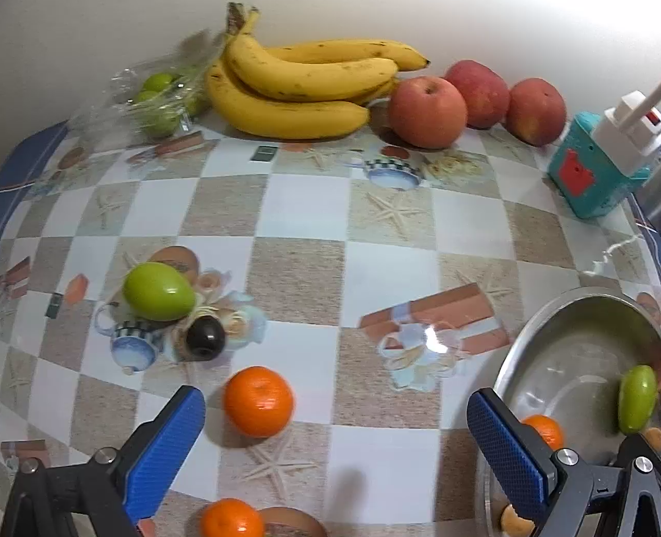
camera to the point at (231, 269) distance pls
In metres, please. Tell me briefly.
Somewhere near 0.217 metres.
Depth estimate for the point at (227, 494), please. In metres, please. Tell me briefly.
Looks like 0.147 metres.
What depth does the camera see the point at (273, 472) at, in metres? Tell me briefly.
About 0.156 metres from the camera.
So how far away from us is the point at (216, 513) in this picture, in metres? Tell me briefly.
0.121 metres.
In terms of distance from the camera, does the point at (350, 348) exceed the point at (369, 178)?
No.
I want to know how far the point at (271, 491) is from the camera. In metres, please. Tell me briefly.
Close to 0.150 metres.
How far would I have to move to get from the point at (369, 178) to the point at (216, 513) in a straight line, in metres? Tell me briefly.
Close to 0.257 metres.
I need the actual distance from the point at (273, 472) to the point at (350, 348), not the on-screen one. In metres, please. Tell me briefly.
approx 0.091 metres
